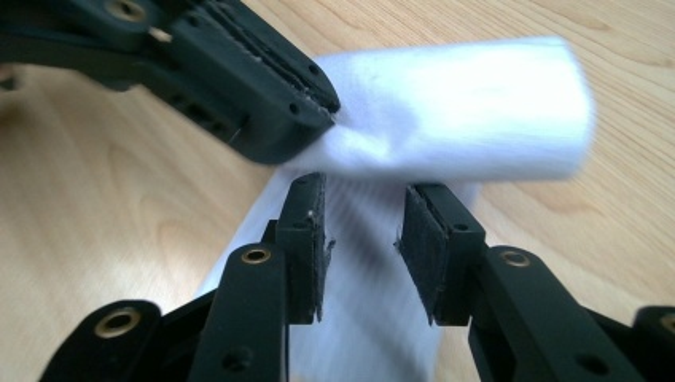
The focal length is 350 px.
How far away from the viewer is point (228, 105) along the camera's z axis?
0.264 ft

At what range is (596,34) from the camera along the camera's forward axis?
0.17m

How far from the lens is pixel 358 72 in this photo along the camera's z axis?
0.10 metres

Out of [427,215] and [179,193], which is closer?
[427,215]

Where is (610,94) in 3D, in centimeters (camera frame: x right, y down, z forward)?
(12.6, -4.4, 15.7)

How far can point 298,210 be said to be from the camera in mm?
74

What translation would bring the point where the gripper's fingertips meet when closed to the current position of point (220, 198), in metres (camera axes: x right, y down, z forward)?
(-0.055, -0.004, 0.024)

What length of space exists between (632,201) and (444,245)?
4.61 inches

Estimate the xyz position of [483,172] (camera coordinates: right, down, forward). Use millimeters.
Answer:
(41, -5, 97)

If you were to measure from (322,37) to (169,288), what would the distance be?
0.14 metres

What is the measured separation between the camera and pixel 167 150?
14.7 centimetres

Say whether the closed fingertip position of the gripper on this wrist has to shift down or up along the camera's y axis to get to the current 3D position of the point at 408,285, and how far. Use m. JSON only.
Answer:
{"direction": "down", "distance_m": 0.023}

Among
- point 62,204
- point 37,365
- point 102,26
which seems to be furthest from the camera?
point 62,204

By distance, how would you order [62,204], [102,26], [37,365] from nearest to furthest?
[102,26] < [37,365] < [62,204]

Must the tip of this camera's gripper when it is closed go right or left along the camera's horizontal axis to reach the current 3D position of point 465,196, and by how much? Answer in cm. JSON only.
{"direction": "right", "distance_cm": 4.2}

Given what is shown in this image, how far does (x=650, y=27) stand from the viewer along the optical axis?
176 mm

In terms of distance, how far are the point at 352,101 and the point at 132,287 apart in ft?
0.33

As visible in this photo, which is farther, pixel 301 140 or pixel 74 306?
pixel 74 306

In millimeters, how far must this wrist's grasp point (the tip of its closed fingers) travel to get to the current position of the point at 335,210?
9

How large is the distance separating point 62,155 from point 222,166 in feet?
0.23

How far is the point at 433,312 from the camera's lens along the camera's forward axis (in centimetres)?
7.0

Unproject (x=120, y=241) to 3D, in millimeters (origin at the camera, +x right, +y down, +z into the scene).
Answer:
(-82, 19, 130)

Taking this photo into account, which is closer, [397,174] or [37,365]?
[397,174]

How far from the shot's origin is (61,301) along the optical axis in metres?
0.12

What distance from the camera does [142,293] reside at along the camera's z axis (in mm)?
121

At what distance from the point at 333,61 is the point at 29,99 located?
15.0 centimetres
